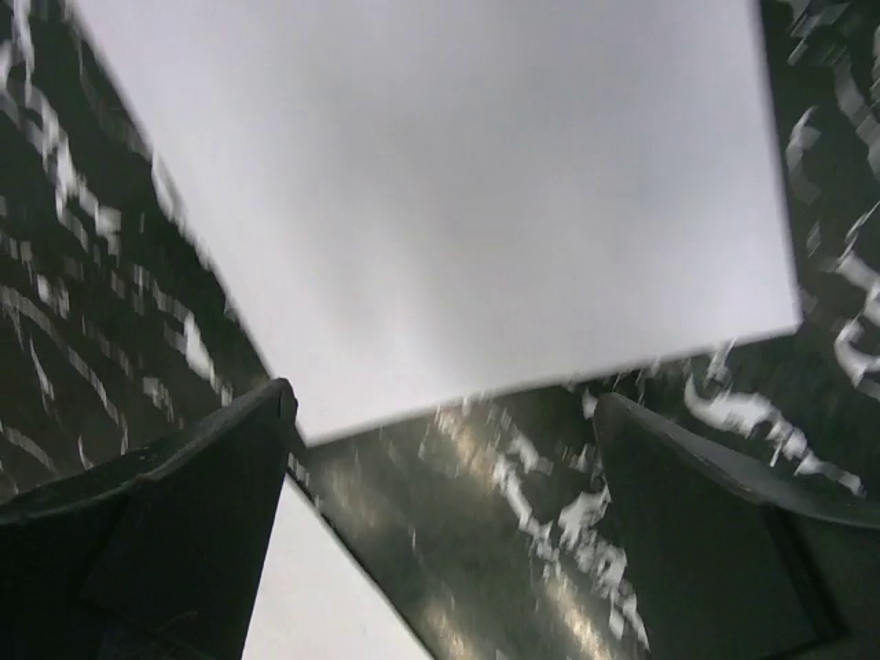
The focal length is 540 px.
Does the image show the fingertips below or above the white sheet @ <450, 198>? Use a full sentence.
The fingertips appear below the white sheet @ <450, 198> in the image.
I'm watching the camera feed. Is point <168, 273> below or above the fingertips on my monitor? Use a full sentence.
In the picture, point <168, 273> is above the fingertips.
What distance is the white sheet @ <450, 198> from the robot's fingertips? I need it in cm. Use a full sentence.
Distance from the claw tips to the white sheet @ <450, 198> is estimated at 9.1 centimetres.
